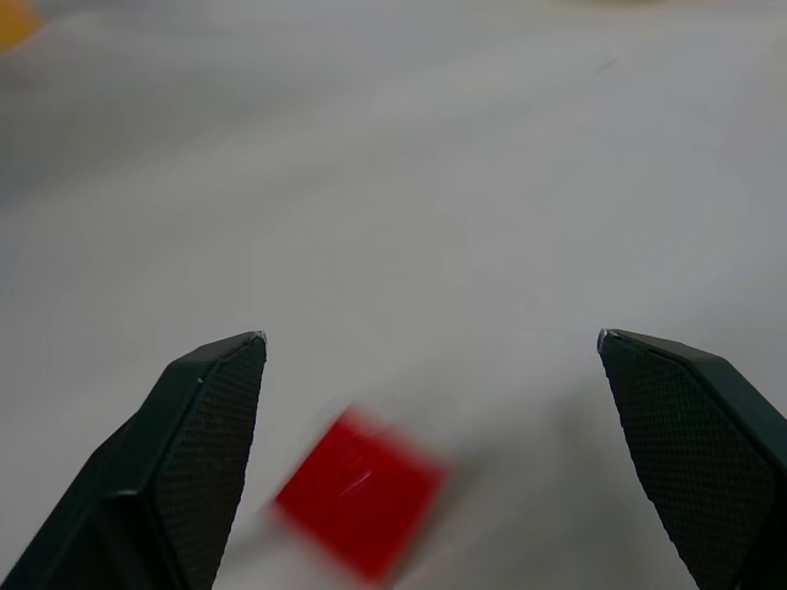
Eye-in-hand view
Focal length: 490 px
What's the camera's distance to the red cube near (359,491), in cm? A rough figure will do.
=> 10 cm.
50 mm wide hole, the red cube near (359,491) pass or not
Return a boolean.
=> True
